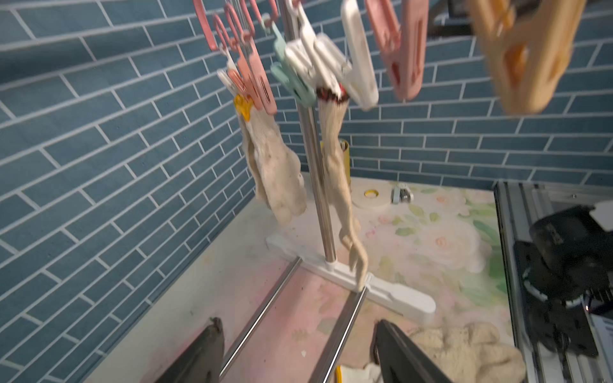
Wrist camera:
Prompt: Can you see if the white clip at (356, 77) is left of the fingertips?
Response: no

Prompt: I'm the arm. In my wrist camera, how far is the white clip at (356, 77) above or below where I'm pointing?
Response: up: 9.6 cm

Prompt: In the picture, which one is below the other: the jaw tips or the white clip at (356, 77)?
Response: the jaw tips

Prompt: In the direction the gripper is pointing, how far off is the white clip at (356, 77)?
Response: about 14.2 cm

